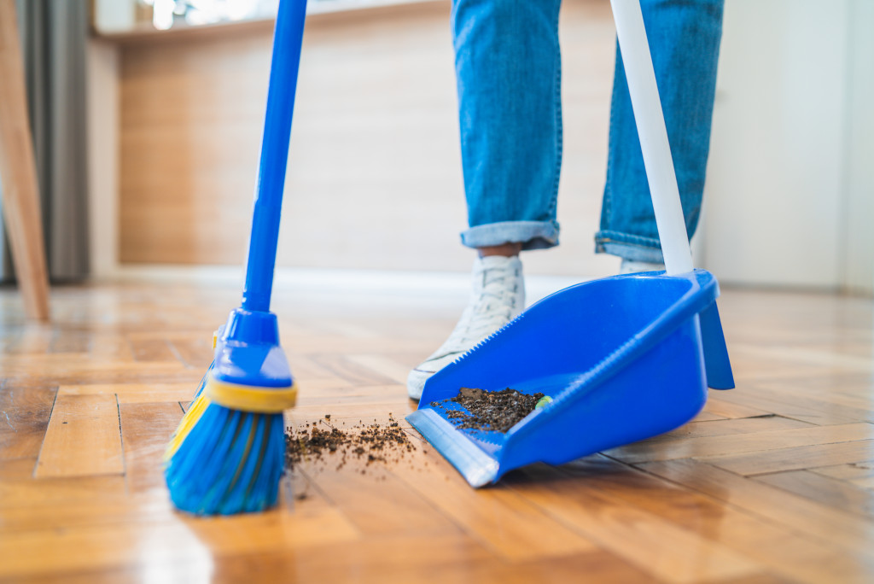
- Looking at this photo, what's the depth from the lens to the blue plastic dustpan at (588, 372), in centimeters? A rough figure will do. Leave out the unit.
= 85
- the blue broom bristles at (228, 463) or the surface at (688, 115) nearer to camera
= blue broom bristles at (228, 463)
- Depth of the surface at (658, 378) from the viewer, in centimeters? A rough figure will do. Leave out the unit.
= 84
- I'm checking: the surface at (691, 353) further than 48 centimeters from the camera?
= Yes.
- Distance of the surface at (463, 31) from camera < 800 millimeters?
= No.
